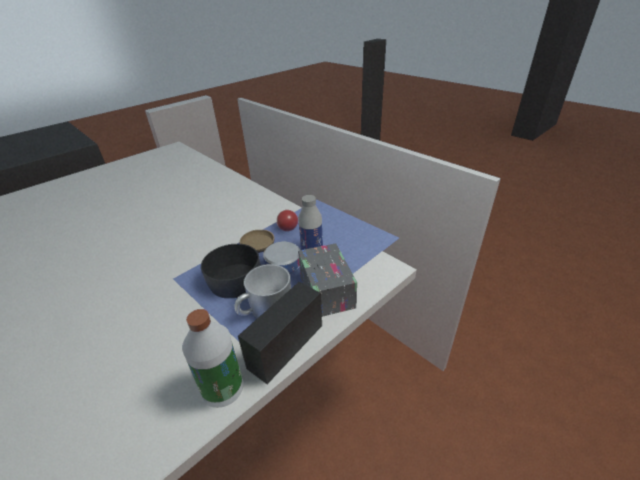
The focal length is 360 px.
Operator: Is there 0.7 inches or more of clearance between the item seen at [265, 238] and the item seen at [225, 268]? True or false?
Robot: True.
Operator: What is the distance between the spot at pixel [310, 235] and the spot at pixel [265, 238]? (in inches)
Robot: 6.6 inches.
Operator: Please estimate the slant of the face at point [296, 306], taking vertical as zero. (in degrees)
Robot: 89°.
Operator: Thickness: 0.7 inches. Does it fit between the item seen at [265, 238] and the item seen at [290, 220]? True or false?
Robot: True.
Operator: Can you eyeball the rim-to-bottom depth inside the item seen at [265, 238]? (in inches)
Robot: 0.5 inches.
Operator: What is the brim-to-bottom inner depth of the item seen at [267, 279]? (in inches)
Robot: 2.6 inches.
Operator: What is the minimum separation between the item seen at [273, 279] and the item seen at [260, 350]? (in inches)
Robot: 0.9 inches.
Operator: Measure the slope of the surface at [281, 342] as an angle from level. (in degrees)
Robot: 90°.
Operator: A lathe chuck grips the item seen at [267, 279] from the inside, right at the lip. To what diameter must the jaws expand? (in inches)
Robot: 3.2 inches.
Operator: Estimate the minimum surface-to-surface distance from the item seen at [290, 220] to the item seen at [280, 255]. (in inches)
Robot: 2.7 inches.
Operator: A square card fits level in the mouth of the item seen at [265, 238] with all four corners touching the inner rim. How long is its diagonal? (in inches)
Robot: 3.2 inches.
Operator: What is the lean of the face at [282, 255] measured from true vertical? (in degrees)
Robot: 90°.
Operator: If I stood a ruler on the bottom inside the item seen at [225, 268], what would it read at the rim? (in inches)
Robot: 2.2 inches.
